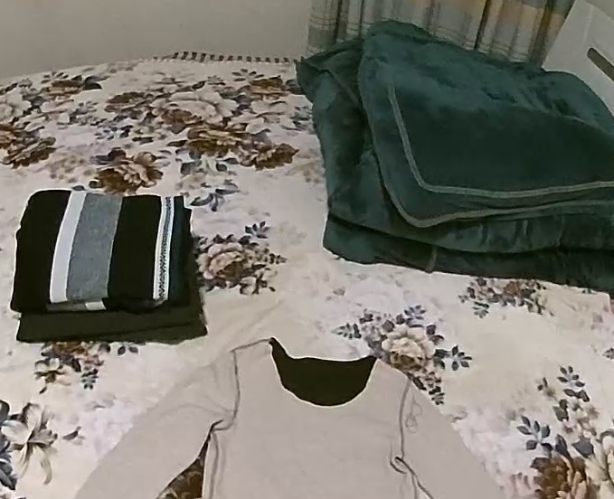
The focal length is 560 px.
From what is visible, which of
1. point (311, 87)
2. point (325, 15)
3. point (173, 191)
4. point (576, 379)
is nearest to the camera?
point (576, 379)

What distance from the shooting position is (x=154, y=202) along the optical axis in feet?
3.006

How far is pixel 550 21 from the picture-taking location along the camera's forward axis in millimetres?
1716

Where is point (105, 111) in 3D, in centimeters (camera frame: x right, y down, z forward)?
(-53.2, -39.5, 141.4)

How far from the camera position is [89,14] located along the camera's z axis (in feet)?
5.746

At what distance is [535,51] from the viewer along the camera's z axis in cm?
179.0

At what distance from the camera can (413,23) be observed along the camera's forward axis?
1749mm

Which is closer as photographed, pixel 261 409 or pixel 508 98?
pixel 261 409

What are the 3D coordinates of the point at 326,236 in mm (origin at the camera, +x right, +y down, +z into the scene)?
(39, -26, 1084)

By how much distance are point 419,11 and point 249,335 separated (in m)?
1.337

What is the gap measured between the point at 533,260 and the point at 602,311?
0.662ft

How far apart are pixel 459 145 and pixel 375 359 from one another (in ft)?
1.365

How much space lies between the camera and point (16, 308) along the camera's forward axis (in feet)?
2.658

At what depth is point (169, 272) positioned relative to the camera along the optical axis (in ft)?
2.750

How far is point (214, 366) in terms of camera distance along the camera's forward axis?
851 millimetres

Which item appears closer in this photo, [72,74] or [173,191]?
[173,191]

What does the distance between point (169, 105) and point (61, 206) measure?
659 mm
